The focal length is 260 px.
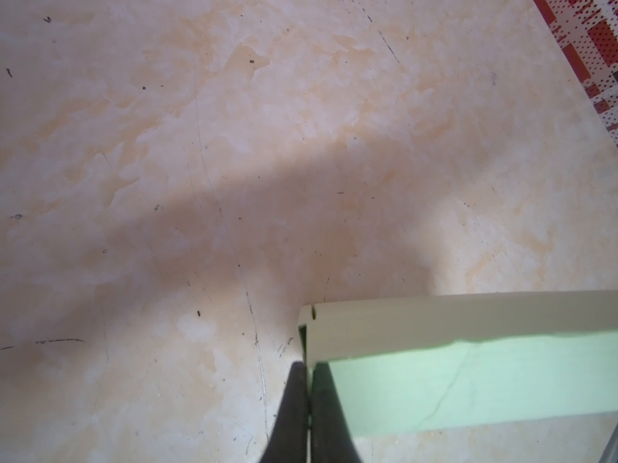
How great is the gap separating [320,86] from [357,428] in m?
0.257

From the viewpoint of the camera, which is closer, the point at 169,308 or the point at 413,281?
the point at 169,308

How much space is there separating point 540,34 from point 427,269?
1.448 feet

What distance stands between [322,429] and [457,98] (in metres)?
0.367

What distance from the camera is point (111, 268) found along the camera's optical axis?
0.572 ft

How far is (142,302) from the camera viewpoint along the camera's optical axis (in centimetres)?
17.6

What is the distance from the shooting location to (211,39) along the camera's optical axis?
9.00 inches

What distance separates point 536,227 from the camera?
0.318 meters

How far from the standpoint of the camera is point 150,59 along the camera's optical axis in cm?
20.9

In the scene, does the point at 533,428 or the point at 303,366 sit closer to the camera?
the point at 303,366

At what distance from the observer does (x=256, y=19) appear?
0.247 metres

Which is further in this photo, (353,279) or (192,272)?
(353,279)

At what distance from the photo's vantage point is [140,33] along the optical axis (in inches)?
8.26

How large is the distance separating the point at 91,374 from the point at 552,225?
479 mm

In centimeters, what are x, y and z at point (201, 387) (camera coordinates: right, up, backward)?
(-7.2, -9.8, -17.8)

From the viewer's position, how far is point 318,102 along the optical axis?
25.2 cm

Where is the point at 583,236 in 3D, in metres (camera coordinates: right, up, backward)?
(0.364, -0.006, -0.346)
